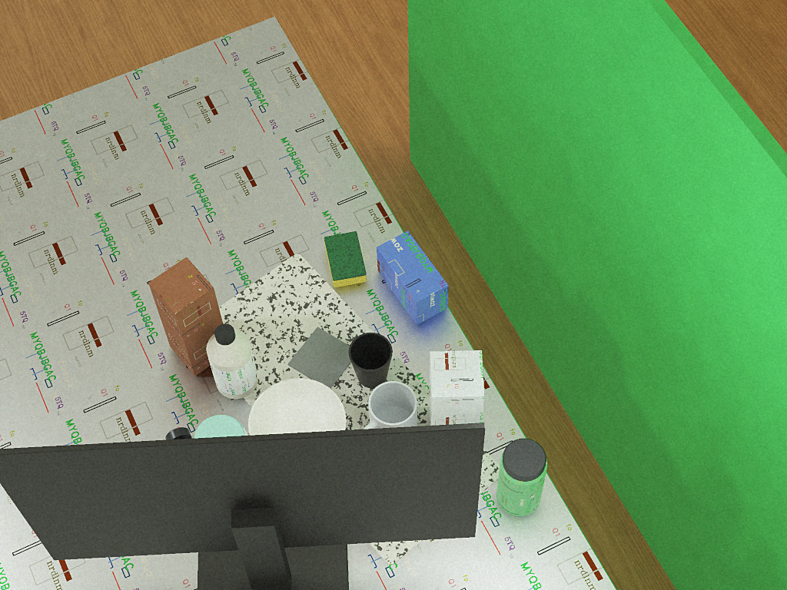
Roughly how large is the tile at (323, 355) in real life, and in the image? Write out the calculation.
Real size ≈ 7.9 cm
Endpoints: (310, 378), (334, 337)
Size in the image = √((334 - 310)² + (378 - 337)²) = 48 px
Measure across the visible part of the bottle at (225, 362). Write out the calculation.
Real size ≈ 6.5 cm
Endpoints: (210, 367), (252, 355)
Size in the image = √((252 - 210)² + (367 - 355)²) = 44 px
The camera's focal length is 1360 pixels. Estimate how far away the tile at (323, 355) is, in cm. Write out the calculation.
Depth = focal length · real size / size in the image = 1360 · 7.9 / 48 = 223.8 cm
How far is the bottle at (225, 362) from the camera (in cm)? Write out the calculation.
Depth = focal length · real size / size in the image = 1360 · 6.5 / 44 = 200.9 cm
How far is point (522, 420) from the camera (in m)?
2.819
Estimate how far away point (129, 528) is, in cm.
179.3
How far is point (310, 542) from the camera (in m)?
1.875
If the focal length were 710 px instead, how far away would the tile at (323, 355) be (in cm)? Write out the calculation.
Depth = focal length · real size / size in the image = 710 · 7.9 / 48 = 116.9 cm
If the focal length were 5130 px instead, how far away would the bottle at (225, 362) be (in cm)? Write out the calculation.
Depth = focal length · real size / size in the image = 5130 · 6.5 / 44 = 757.8 cm
